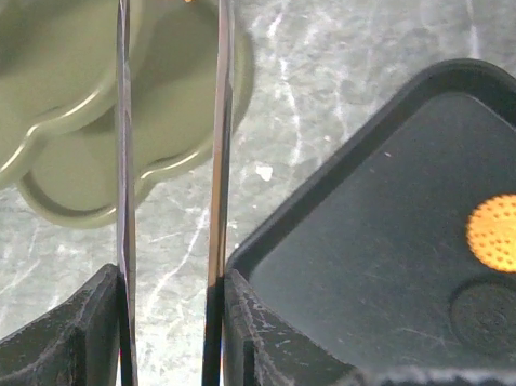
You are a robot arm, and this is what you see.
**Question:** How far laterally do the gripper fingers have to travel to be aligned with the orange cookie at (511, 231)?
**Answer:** right: 20.3 centimetres

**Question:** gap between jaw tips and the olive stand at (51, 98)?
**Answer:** 17.9 centimetres

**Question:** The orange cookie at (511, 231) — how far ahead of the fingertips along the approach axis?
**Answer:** 9.8 centimetres

